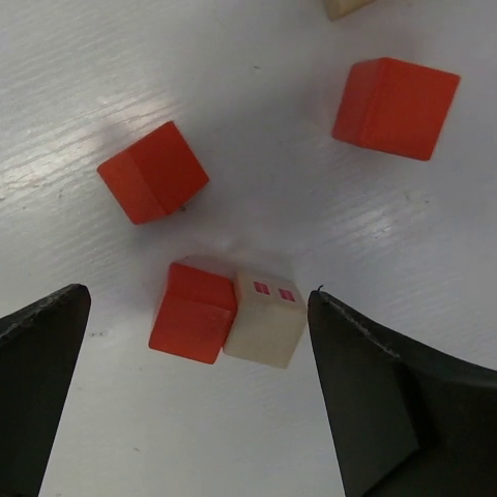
1. If the gripper drifted off the red-orange cube seen at <397, 100> and ended up over the red block seen at <199, 305>, which way did it drift, right or left?
left
2. After rotating the photo 90 degrees clockwise, is the pale tan cube seen at <270, 320> higher or lower than the red-orange cube seen at <397, 100>?
higher
